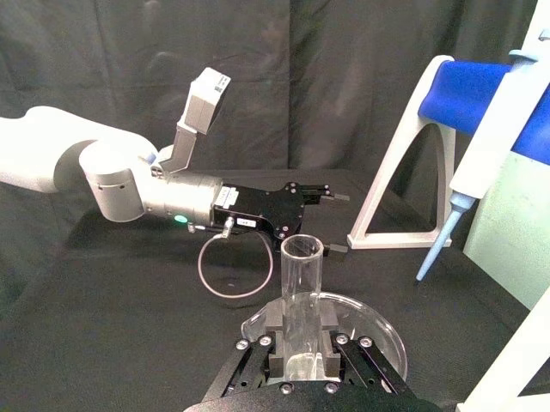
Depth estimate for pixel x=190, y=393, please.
Approx. 30 centimetres
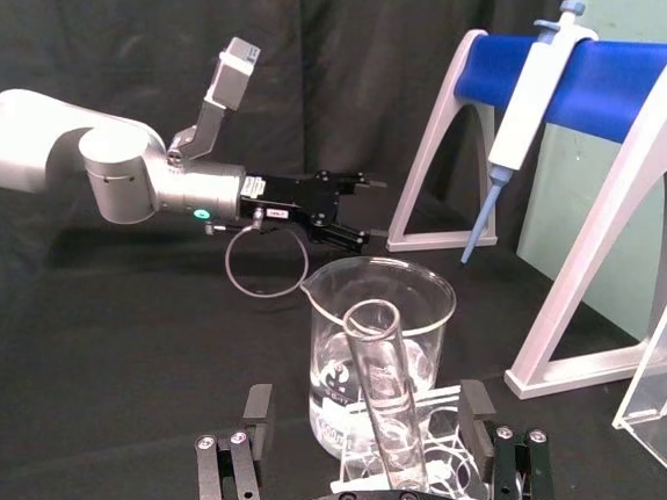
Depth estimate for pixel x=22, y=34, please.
Approx. 71 centimetres
